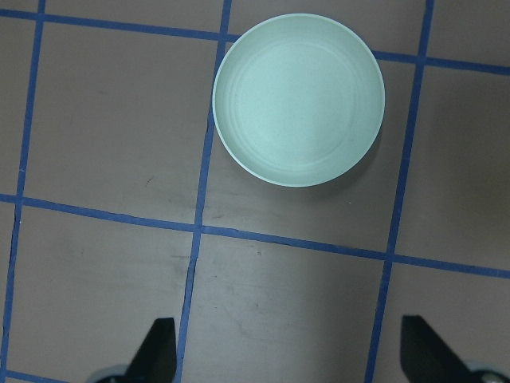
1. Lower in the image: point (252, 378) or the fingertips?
point (252, 378)
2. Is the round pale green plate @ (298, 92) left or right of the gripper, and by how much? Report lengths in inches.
1.5 to the right
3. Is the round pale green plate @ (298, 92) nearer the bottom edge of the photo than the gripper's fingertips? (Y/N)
N
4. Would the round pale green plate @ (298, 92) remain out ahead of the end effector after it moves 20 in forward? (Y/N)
N
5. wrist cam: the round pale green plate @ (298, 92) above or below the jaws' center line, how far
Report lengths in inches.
5.9 up
